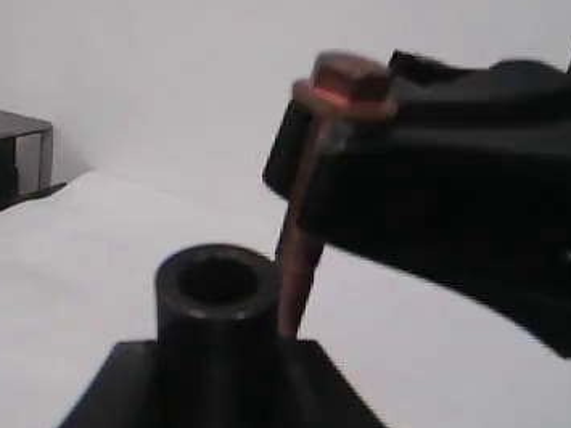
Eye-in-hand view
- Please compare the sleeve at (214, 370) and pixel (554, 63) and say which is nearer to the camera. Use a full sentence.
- Out of the sleeve at (214, 370) and pixel (554, 63), closest to the camera is the sleeve at (214, 370).
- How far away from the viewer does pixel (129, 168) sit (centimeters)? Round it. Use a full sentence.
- Pixel (129, 168) has a depth from the camera of 81 cm.
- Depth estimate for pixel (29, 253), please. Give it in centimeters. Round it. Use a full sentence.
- From the viewpoint of this photo, pixel (29, 253) is 62 cm away.
